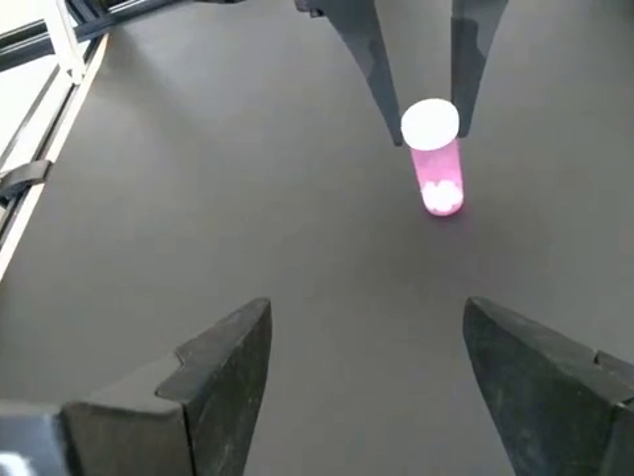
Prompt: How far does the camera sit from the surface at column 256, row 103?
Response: 358 mm

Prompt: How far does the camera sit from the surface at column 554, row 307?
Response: 191 mm

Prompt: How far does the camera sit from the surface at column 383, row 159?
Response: 276 mm

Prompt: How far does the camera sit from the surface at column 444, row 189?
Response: 225 mm

